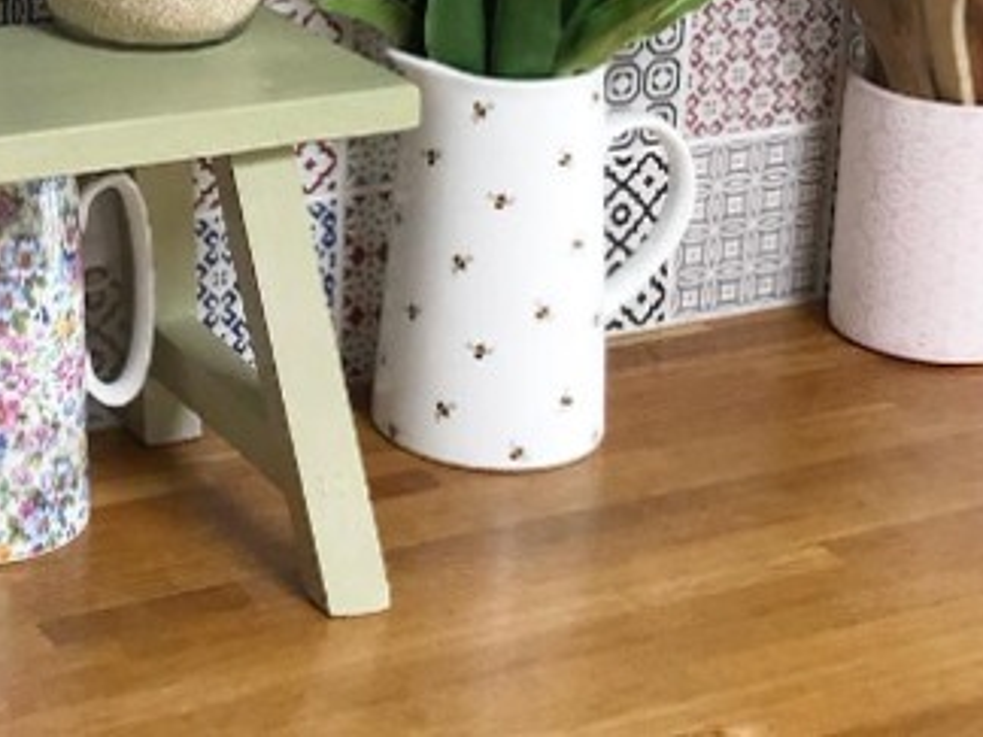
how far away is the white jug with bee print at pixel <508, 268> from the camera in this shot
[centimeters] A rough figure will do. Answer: Around 180 cm
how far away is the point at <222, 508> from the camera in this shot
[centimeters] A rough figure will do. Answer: Around 179 cm
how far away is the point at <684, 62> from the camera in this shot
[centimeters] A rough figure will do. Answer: Around 193 cm
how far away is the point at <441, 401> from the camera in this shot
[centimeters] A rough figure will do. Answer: Around 183 cm
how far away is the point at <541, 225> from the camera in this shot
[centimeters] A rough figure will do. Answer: Around 179 cm
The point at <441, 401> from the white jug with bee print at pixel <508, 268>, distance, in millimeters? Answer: Around 69 mm
